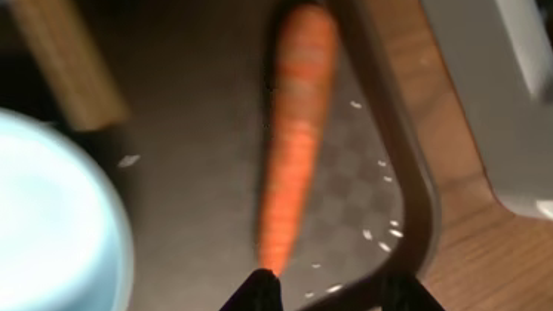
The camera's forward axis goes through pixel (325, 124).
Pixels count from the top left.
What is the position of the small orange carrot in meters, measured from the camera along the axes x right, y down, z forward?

[-0.008, -0.041, 0.218]

